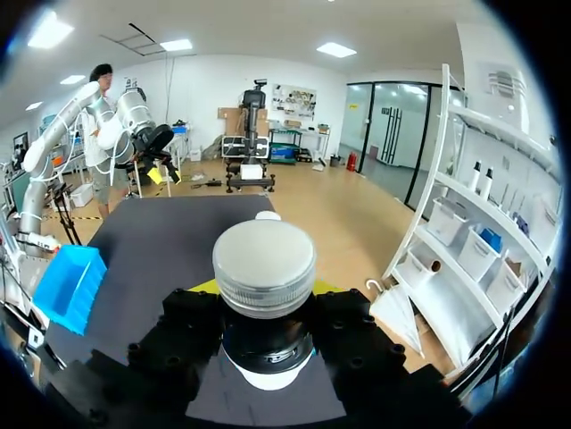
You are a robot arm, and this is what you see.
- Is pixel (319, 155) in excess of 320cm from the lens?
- Yes
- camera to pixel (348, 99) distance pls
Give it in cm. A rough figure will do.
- The z-distance from the camera to pixel (348, 99) is 404cm.
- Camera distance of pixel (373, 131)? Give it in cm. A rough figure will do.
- In camera coordinates, pixel (373, 131) has a depth of 348cm.
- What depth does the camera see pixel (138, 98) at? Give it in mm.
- From the viewpoint of this photo, pixel (138, 98) is 409mm away.
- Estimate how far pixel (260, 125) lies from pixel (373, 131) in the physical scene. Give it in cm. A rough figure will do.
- The estimated distance from pixel (260, 125) to pixel (373, 131) is 242cm.
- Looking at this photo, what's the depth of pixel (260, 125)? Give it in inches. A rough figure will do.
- Seen from the camera, pixel (260, 125) lies at a depth of 132in.
